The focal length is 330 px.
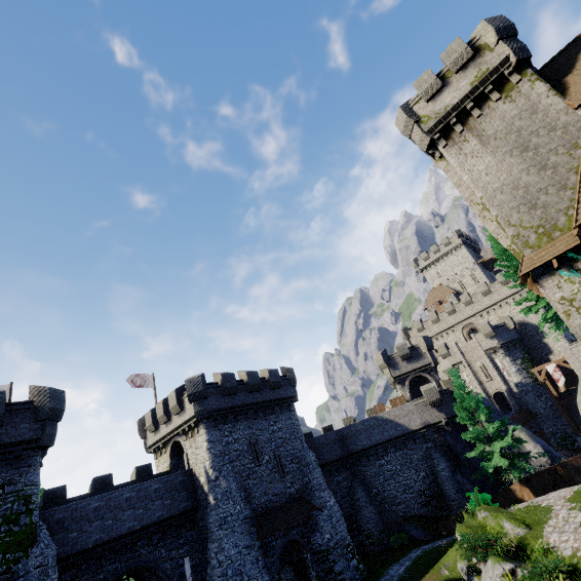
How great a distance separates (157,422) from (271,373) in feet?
36.2

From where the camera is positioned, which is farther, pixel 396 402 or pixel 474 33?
pixel 396 402

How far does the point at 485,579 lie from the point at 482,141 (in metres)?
22.5

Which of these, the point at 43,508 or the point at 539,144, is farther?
the point at 43,508

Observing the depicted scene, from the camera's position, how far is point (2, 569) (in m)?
15.5

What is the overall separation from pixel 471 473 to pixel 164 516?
1016 inches

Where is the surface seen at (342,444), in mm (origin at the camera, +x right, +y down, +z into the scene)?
(5398, 16070, 34096)

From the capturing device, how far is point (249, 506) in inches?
945

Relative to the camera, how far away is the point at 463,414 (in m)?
28.5

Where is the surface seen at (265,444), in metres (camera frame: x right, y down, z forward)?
(-2.09, 12.98, 27.64)

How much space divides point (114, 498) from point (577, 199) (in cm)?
3066

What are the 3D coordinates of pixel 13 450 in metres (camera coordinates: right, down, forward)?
(-14.54, 8.41, 17.56)

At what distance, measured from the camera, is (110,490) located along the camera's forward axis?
24751 mm

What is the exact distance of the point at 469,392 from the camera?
2897 centimetres

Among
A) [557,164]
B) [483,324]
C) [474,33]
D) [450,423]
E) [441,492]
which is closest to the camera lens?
[557,164]

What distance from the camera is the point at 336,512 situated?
2730cm

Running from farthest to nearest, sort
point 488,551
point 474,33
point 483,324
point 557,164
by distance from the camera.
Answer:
1. point 483,324
2. point 474,33
3. point 557,164
4. point 488,551

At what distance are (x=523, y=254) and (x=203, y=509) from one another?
2686 cm

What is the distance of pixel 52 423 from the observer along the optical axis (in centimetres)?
1928

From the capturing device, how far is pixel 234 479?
24.2 meters

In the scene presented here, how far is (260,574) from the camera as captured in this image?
831 inches

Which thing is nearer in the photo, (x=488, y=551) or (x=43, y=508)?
(x=488, y=551)

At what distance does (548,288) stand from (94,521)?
1156 inches
